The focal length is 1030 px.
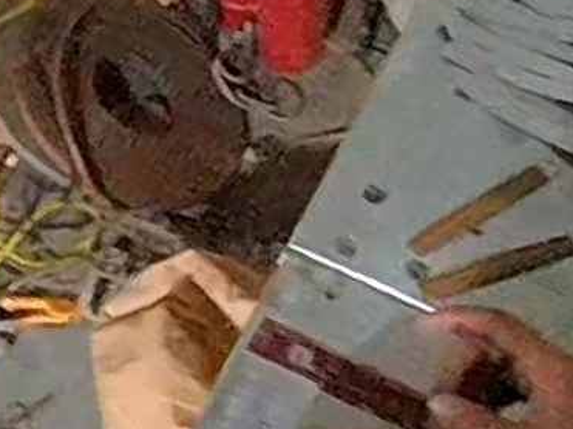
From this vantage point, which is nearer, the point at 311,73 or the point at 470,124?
the point at 470,124

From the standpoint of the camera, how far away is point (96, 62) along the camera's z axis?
1739 mm

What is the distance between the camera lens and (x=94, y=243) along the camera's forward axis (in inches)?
67.52

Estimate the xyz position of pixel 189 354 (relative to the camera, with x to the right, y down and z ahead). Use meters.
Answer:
(-0.117, 0.168, 1.235)

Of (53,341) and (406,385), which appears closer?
(406,385)

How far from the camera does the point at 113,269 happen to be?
171.4 cm

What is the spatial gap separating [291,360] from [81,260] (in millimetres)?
967

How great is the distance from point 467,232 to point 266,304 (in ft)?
0.582

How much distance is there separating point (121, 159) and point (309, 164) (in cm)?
33.9

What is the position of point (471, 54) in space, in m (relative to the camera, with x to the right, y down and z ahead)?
(0.167, -0.144, 0.944)

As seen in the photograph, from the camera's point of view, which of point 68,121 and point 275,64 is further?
point 275,64

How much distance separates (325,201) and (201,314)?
46.5cm

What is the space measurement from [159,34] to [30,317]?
1.874ft

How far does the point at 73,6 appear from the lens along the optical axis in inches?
70.66

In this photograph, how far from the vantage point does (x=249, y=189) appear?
70.80 inches

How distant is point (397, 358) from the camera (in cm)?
79.9

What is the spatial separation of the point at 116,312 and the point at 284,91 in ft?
2.250

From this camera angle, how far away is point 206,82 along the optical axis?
1.846 meters

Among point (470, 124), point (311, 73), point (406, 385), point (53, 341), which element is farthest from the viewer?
point (311, 73)

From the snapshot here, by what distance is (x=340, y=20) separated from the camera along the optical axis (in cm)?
196.2

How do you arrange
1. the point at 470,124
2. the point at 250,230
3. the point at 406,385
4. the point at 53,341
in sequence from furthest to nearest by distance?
the point at 250,230 > the point at 53,341 > the point at 470,124 > the point at 406,385

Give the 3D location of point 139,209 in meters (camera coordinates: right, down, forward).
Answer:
(-0.247, -0.009, 1.726)

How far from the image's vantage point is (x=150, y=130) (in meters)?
1.753
